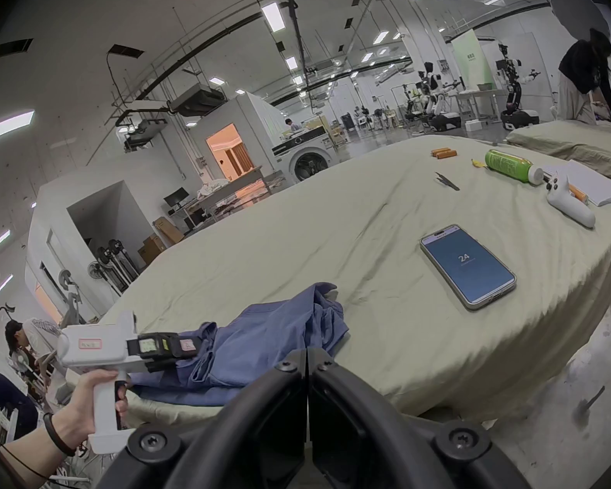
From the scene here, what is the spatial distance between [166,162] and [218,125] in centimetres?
209.7

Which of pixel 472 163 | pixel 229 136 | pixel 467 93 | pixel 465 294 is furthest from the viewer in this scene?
pixel 229 136

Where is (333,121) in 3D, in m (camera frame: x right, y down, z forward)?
(1.024, -4.625, 7.405)

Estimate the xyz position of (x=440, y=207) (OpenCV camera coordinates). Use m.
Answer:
(0.262, -0.074, 0.374)

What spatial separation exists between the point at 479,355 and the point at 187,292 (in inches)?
26.66

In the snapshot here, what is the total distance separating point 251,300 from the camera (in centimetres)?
40.4

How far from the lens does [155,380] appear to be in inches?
10.80

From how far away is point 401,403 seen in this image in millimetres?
163

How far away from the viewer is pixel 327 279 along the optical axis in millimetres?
357

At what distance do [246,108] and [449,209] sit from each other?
7452mm

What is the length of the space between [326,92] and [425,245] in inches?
345.97

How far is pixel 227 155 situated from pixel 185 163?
147.2 centimetres

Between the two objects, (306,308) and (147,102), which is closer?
(306,308)

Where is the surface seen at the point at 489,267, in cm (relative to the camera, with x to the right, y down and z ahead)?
(22.3, 2.5, 20.5)

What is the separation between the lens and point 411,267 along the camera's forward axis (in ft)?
0.941

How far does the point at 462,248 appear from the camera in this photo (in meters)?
0.254

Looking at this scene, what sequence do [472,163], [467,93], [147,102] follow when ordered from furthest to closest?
[147,102], [467,93], [472,163]

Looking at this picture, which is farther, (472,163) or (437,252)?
(472,163)

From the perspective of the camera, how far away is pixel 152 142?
18.586 ft

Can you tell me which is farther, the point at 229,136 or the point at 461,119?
the point at 229,136

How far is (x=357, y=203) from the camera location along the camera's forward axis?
0.571 m

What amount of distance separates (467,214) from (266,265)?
432 mm

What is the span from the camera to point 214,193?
89.88 inches
